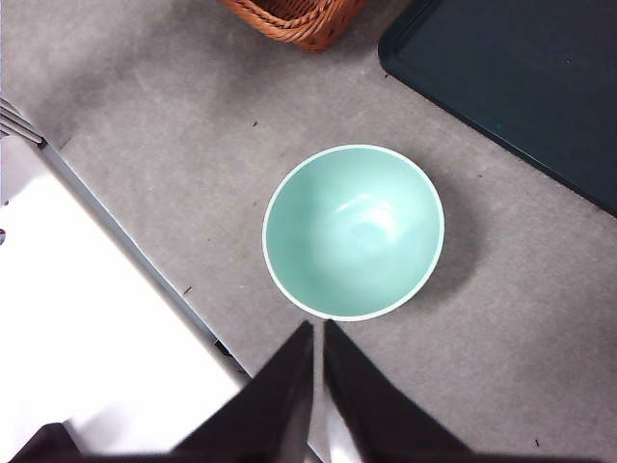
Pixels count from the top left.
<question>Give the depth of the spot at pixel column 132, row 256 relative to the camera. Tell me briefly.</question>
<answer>39 cm or so.</answer>
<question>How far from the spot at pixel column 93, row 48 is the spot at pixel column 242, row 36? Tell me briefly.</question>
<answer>Approximately 18 cm.</answer>
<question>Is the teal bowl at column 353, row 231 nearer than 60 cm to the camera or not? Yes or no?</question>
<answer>Yes.</answer>
